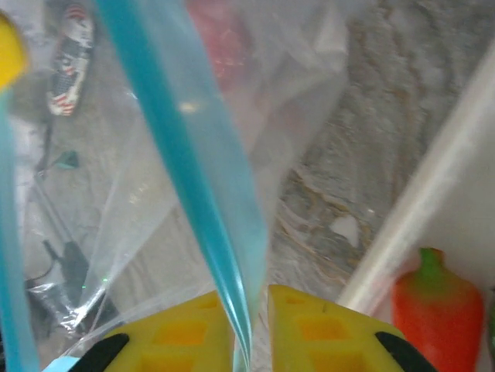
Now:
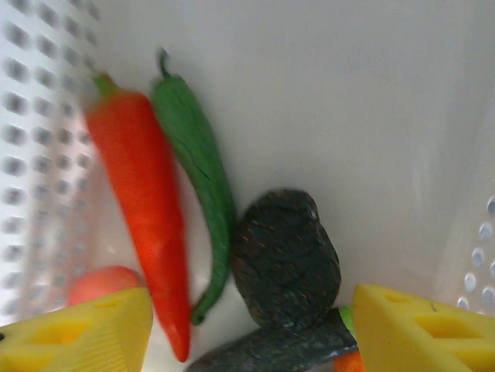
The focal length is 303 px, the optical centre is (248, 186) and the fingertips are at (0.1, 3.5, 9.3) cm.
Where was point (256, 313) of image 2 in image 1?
out of view
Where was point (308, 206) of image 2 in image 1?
out of view
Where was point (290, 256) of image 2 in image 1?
out of view
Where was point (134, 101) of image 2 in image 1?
[469, 297]
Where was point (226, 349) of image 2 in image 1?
out of view
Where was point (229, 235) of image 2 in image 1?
out of view
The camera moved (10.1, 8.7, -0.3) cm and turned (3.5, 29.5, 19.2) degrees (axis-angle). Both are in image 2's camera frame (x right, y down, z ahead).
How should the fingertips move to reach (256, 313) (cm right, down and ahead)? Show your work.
In image 1: out of view, so can't triangulate
Depth ~ 15.9 cm
Right of the camera = (x - centre x) * depth / focal length = (256 - 248) * 15.9 / 303 = 0.4 cm
Down from the camera = (y - centre y) * depth / focal length = (313 - 186) * 15.9 / 303 = 6.7 cm
Offset = (right, down, depth) - fingertips = (0.4, 6.7, 15.9) - (0.1, 3.5, 9.3) = (0.3, 3.2, 6.6) cm
Between the fingers? no
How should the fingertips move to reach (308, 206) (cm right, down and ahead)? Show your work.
In image 1: out of view, so can't triangulate
Depth ~ 15.8 cm
Right of the camera = (x - centre x) * depth / focal length = (308 - 248) * 15.8 / 303 = 3.1 cm
Down from the camera = (y - centre y) * depth / focal length = (206 - 186) * 15.8 / 303 = 1.0 cm
Offset = (right, down, depth) - fingertips = (3.1, 1.0, 15.8) - (0.1, 3.5, 9.3) = (3.0, -2.5, 6.5) cm
Between the fingers? no
